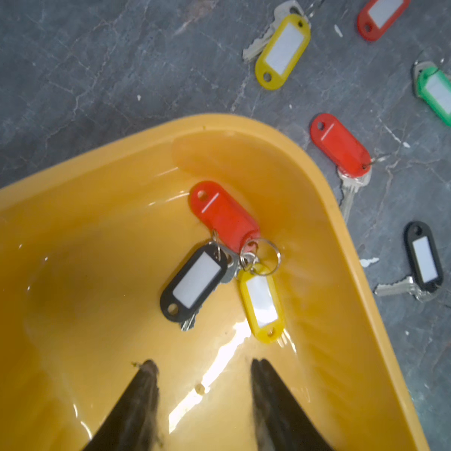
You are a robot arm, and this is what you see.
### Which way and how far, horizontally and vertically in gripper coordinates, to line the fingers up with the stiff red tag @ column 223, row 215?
right: 0.4in and up: 1.0in

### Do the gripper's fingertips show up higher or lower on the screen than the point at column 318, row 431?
higher

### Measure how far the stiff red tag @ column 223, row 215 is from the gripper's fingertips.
about 3.2in

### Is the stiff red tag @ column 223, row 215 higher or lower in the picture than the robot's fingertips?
higher

